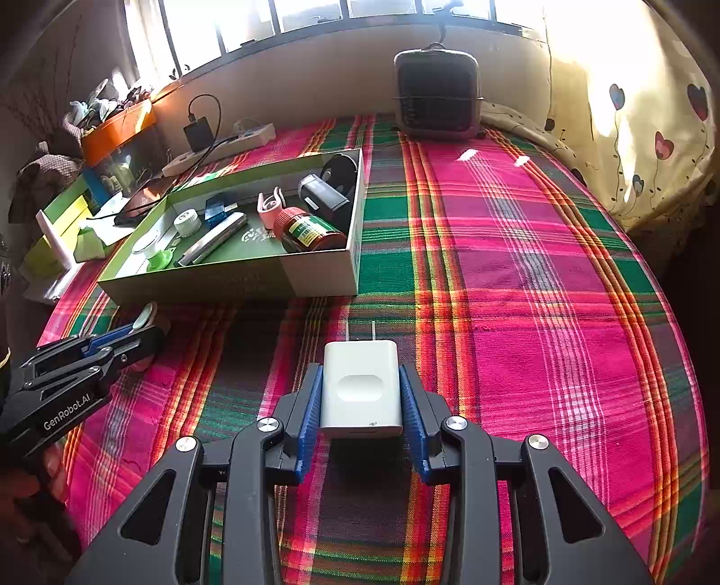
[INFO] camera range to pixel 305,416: 3.3 in.
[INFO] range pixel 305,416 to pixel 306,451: 0.5 in.
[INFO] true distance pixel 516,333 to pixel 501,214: 4.6 in.
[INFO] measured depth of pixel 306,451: 3.0 in.
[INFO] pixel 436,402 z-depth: 3.6 in.
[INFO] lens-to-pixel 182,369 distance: 5.8 in.
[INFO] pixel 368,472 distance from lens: 4.0 in.
